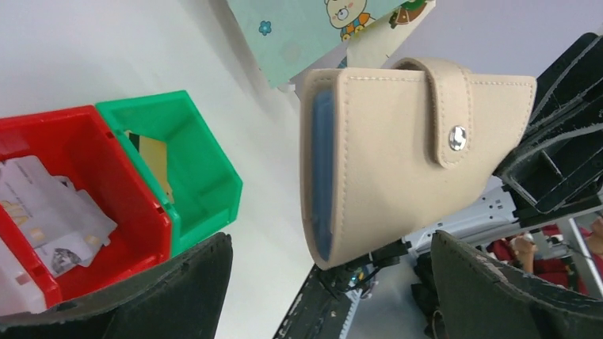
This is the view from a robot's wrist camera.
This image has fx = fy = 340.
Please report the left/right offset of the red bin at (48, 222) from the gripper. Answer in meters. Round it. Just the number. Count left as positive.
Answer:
0.27
